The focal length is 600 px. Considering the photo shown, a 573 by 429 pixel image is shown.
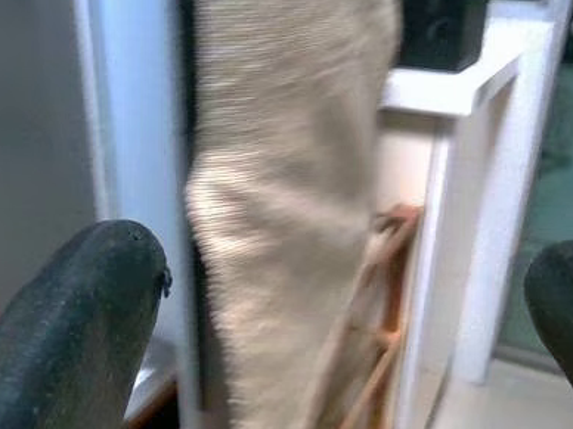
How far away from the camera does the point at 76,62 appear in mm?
278

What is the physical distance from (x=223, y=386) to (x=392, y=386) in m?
0.58

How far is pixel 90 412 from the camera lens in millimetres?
74

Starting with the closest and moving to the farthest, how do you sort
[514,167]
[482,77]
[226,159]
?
1. [226,159]
2. [482,77]
3. [514,167]

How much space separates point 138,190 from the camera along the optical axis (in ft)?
0.97

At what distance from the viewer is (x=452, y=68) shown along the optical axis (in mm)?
769

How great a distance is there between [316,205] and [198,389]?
0.12 meters

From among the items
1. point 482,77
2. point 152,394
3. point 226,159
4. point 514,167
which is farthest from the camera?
point 514,167

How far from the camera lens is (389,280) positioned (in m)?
0.78

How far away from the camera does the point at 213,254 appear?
26.3 cm

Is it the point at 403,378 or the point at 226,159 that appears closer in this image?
the point at 226,159

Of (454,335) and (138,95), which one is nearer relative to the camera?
(138,95)

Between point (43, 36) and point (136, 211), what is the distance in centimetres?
9.3

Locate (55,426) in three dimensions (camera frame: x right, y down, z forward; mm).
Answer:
(-25, 23, 64)

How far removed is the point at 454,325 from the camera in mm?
1124

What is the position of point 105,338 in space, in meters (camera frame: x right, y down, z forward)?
(-0.023, 0.016, 0.076)

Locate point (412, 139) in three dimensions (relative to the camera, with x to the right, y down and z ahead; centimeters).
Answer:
(15.9, -9.4, 74.2)

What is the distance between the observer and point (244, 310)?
287 mm

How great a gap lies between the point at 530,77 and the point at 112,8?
3.032 feet

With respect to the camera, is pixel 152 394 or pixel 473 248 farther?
pixel 473 248

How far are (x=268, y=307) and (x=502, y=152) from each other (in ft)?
2.91

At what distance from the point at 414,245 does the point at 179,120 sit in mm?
565

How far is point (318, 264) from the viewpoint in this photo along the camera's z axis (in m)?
0.37
